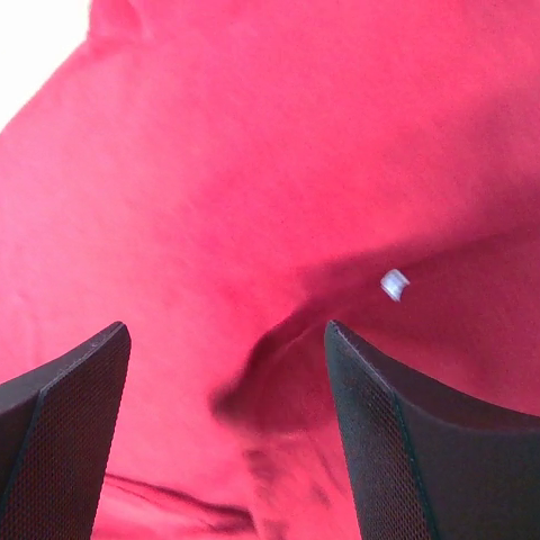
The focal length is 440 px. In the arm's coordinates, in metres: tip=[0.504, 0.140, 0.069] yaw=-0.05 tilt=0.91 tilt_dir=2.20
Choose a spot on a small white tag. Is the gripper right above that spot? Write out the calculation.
Small white tag: at (393, 284)
Where the gripper would land: (301, 299)
Offset right in the image ~ 0.038 m
Offset up in the image ~ 0.012 m
Image right, in the arm's axes = (cos(yaw), sin(yaw)) = (cos(-0.05), sin(-0.05)) = (0.999, -0.050)
Image up, in the arm's axes = (-sin(yaw), cos(yaw)) = (0.050, 0.999)
Move = offset right * image right + offset up * image up = 0.038 * (0.999, -0.050) + 0.012 * (0.050, 0.999) = (0.039, 0.010) m
New position = tip + move = (0.504, 0.140) + (0.039, 0.010) = (0.543, 0.150) m
Distance to move = sqrt(0.039**2 + 0.010**2) = 0.040 m
Lined up (within 0.02 m)? 0.040 >= 0.02, so no
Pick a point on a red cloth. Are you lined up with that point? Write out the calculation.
Red cloth: at (215, 180)
Where the gripper would land: (301, 299)
Offset right in the image ~ -0.044 m
Offset up in the image ~ 0.049 m
Image right, in the arm's axes = (cos(yaw), sin(yaw)) = (cos(-0.05), sin(-0.05)) = (0.999, -0.050)
Image up, in the arm's axes = (-sin(yaw), cos(yaw)) = (0.050, 0.999)
Move = offset right * image right + offset up * image up = -0.044 * (0.999, -0.050) + 0.049 * (0.050, 0.999) = (-0.042, 0.051) m
New position = tip + move = (0.504, 0.140) + (-0.042, 0.051) = (0.462, 0.191) m
Distance to move = sqrt((-0.042)**2 + 0.051**2) = 0.066 m
Lined up (within 0.02 m)? 0.066 >= 0.02, so no
